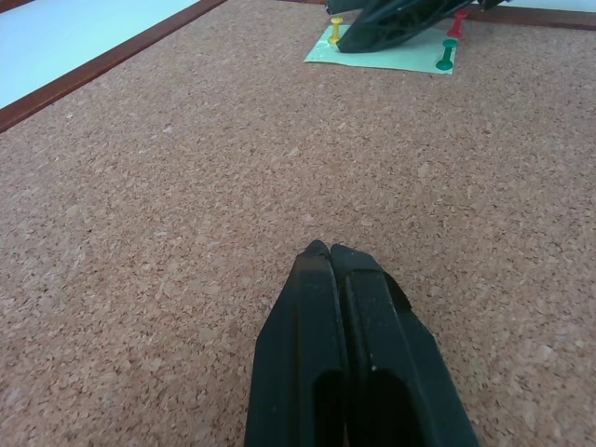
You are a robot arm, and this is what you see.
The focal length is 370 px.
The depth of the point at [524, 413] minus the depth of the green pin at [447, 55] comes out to -95 millimeters.
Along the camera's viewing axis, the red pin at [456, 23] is 197 millimeters out.
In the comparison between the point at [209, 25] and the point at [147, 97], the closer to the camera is the point at [147, 97].
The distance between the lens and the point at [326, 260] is 88 millimeters.
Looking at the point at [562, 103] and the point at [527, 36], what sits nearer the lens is the point at [562, 103].
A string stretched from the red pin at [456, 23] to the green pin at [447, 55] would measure 39 millimeters.
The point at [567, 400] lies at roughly 80 millimeters from the camera.
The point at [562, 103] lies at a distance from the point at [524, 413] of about 132 millimeters.
